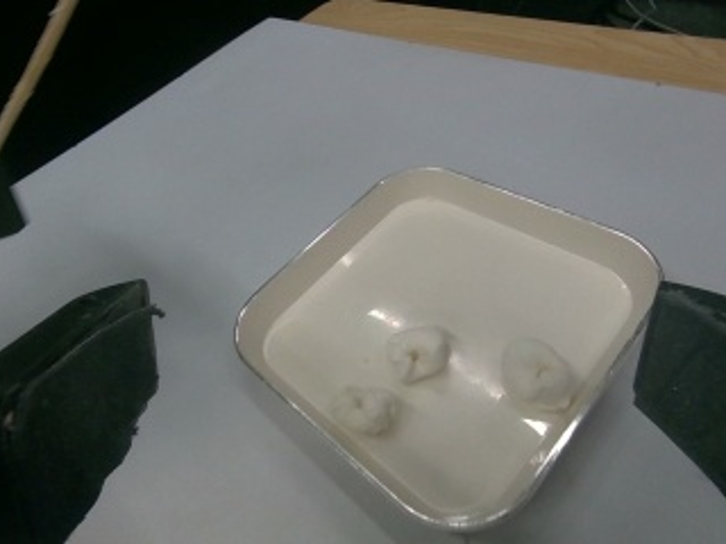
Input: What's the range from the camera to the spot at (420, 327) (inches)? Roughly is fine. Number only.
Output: 9
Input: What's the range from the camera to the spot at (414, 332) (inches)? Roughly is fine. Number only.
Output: 9
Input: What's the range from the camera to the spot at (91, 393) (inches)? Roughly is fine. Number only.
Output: 3
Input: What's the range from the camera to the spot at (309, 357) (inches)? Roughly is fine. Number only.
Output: 9
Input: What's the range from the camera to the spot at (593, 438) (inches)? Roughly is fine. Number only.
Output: 7
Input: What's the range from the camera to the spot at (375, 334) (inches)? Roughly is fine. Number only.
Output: 9
